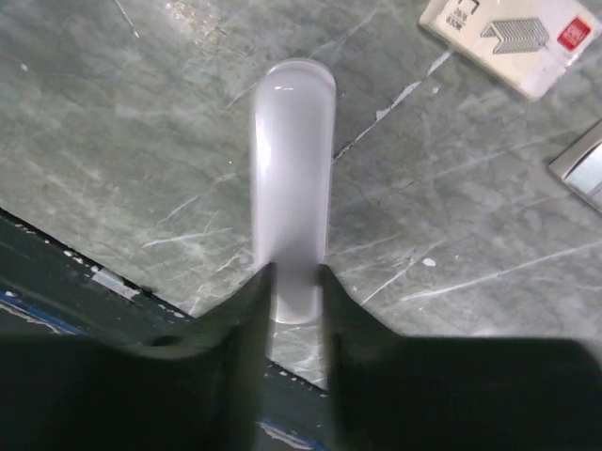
- the spot at pixel (150, 218) depth from viewpoint (mm): 196
- the spot at pixel (285, 190) → the spot at pixel (451, 277) length (mm): 132
- d(the spot at pixel (267, 385), the spot at pixel (134, 353)) (mm): 264
